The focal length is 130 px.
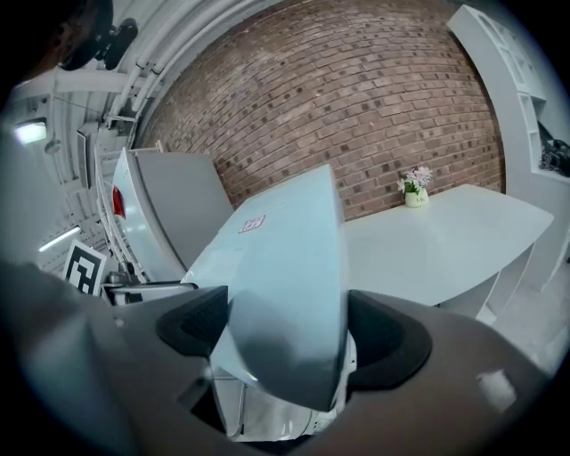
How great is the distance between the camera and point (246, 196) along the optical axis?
0.880 m

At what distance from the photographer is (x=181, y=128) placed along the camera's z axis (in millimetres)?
809

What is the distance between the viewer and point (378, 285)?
1.007ft

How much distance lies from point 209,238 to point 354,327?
71.6 centimetres

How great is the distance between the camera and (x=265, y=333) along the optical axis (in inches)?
2.44

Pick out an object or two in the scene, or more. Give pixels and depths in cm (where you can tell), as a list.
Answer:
- table [446, 240]
- panel [286, 267]: 9.1 cm

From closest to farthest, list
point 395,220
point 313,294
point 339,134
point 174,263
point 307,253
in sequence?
point 313,294
point 307,253
point 174,263
point 395,220
point 339,134

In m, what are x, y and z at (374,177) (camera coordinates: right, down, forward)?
(0.471, -0.253, 0.630)

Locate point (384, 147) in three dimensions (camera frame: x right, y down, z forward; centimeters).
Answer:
(50.8, -40.5, 55.6)

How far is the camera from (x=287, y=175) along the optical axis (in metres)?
0.758

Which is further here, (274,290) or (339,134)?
(339,134)

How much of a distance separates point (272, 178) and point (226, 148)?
389 millimetres

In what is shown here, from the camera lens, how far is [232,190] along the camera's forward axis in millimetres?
892

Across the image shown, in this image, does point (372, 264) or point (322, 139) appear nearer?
point (372, 264)

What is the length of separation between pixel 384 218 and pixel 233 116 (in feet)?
3.509

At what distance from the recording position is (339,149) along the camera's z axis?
629 millimetres

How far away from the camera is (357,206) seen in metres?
0.711

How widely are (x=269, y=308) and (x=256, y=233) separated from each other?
0.071 meters
